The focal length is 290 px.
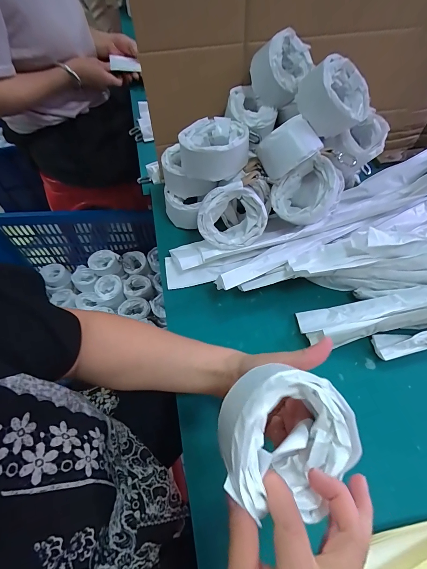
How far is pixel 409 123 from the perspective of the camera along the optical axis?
60.8 centimetres

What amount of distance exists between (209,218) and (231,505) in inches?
13.08

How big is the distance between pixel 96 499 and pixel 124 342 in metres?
0.144

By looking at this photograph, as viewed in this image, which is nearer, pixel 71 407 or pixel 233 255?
pixel 71 407

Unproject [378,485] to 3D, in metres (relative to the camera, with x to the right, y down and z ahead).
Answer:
(0.194, 0.237, 0.342)

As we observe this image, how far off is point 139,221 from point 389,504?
89.4cm

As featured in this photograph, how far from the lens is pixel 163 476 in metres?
0.416

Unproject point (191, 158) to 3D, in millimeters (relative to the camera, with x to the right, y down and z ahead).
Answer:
(-31, -176, 405)

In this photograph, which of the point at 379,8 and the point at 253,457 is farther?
the point at 379,8

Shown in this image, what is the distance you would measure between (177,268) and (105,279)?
2.251 feet

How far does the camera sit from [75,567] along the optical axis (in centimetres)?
19.7

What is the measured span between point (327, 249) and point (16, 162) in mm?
1395

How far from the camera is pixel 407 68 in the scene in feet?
1.611

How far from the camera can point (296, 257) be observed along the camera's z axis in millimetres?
423

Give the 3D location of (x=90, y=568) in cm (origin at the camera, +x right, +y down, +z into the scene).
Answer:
(-8.7, 20.1, 20.5)

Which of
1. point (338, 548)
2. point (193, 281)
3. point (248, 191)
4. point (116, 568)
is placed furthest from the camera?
point (193, 281)

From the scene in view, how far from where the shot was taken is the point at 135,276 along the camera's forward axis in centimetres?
107.9

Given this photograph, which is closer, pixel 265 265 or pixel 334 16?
pixel 265 265

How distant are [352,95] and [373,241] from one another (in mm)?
225

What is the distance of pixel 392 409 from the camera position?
1.280ft

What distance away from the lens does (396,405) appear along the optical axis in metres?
0.393

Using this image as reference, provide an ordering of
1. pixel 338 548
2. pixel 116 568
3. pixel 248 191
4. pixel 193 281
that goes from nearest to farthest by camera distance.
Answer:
pixel 338 548 → pixel 116 568 → pixel 248 191 → pixel 193 281

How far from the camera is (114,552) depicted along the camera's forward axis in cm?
24.2
